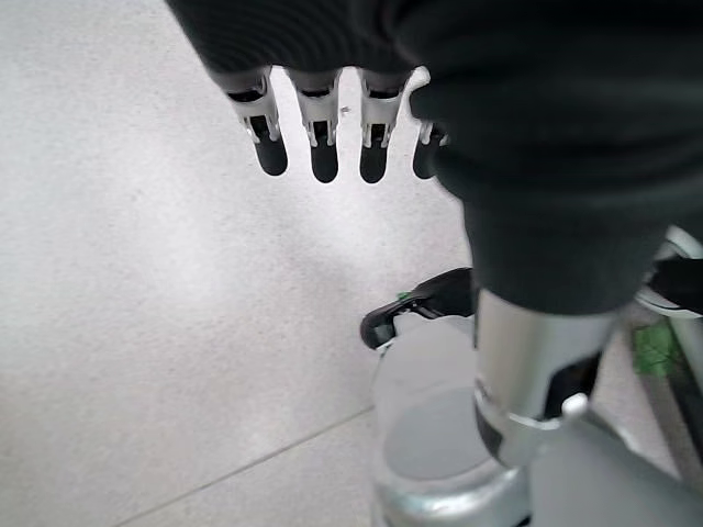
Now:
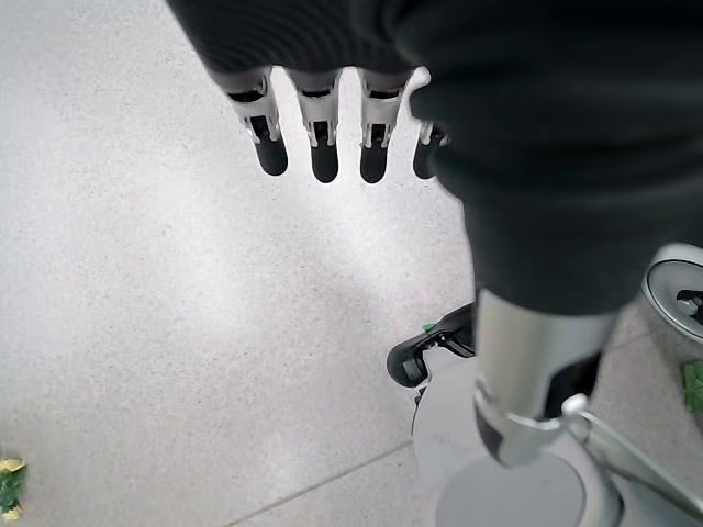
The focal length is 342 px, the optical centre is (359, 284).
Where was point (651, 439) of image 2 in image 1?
[604, 399]
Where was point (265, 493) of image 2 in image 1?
[240, 457]
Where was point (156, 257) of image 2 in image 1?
[126, 224]
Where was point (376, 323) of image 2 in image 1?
[351, 292]
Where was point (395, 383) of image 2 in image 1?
[368, 349]
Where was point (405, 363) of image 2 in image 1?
[377, 328]
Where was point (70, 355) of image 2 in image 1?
[36, 323]
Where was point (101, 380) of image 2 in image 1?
[69, 349]
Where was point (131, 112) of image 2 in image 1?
[98, 73]
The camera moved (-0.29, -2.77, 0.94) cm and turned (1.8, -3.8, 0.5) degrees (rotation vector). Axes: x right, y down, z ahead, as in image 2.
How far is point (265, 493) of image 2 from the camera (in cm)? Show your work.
Same point in image 1: (240, 457)
Lens distortion: small
With the camera's turn undone = (240, 457) rotated by (-1.8, 3.8, -0.5) degrees = (265, 468)
Disparity in y = 468 - 493 = -25 px
Pixels from centre = 468 - 284 = 184 px
Depth = (focal length · move down - pixels from centre · move ahead) / disparity = (342 · (-2.77) - 184 · 0.94) / (-25) = (-947.34 - 172.96) / (-25) = -1120.3 / (-25) = 44.8 cm
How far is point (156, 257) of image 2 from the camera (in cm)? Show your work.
Same point in image 1: (126, 224)
Lens distortion: small
With the camera's turn undone = (126, 224) rotated by (-1.8, 3.8, -0.5) degrees = (158, 239)
Disparity in y = 239 - 257 = -18 px
Pixels from centre = 239 - 284 = -45 px
Depth = (focal length · move down - pixels from centre · move ahead) / disparity = (342 · (-2.77) - (-45) · 0.94) / (-18) = (-947.34 - (-42.3)) / (-18) = -905.04 / (-18) = 50.3 cm
